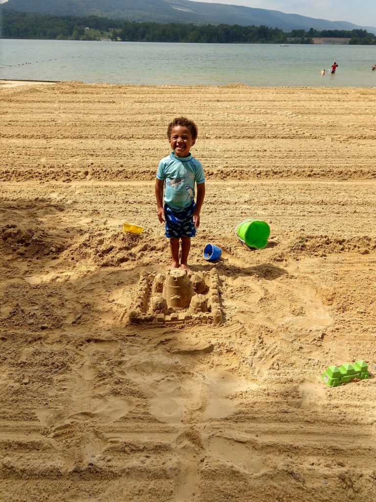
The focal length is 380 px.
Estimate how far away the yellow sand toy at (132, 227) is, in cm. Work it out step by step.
Edge pixels: (122, 226), (143, 230)
True size ≈ 26.2 cm
Size in pixels = √((143 − 122)² + (230 − 226)²) = 21 px
Depth = focal length × true size ÷ size in pixels = 380 × 26.2 ÷ 21 = 474.1 cm
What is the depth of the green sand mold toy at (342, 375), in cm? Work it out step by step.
Edge pixels: (321, 378), (368, 369)
True size ≈ 34.6 cm
Size in pixels = √((368 − 321)² + (378 − 369)²) = 48 px
Depth = focal length × true size ÷ size in pixels = 380 × 34.6 ÷ 48 = 273.9 cm
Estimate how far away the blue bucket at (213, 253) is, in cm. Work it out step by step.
Edge pixels: (203, 252), (222, 252)
True size ≈ 21.1 cm
Size in pixels = 222 − 203 = 19 px
Depth = focal length × true size ÷ size in pixels = 380 × 21.1 ÷ 19 = 422.0 cm
